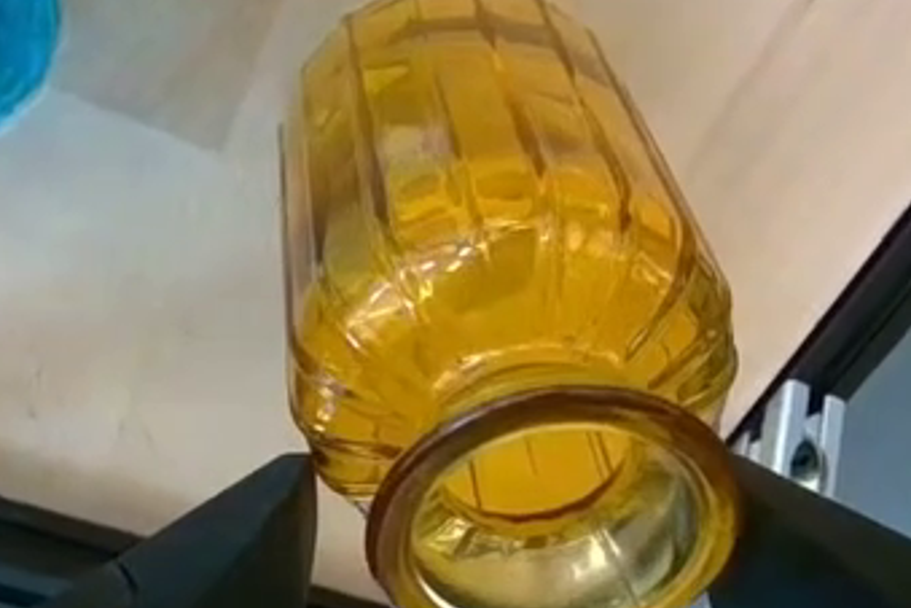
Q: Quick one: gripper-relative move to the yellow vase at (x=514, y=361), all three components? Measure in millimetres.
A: left: 2 millimeters / up: 20 millimeters / back: 5 millimeters
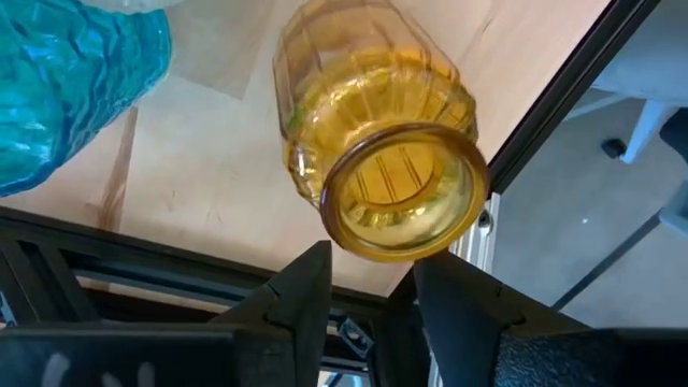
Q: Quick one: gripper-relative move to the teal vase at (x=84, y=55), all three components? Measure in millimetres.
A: left: 80 millimeters / up: 59 millimeters / forward: 2 millimeters
